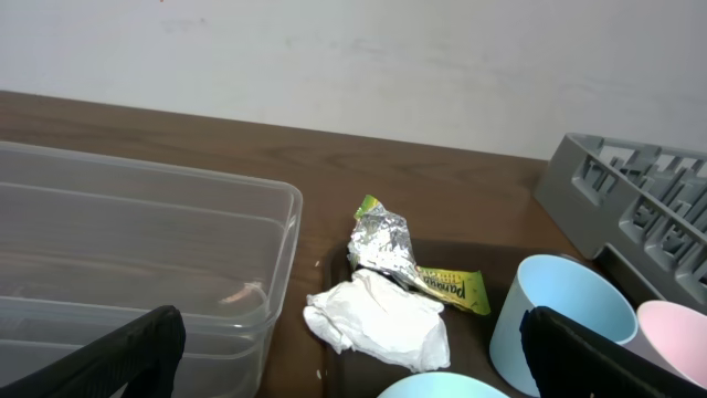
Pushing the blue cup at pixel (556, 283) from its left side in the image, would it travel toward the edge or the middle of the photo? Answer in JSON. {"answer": "the edge"}
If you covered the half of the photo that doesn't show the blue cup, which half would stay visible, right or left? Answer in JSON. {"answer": "right"}
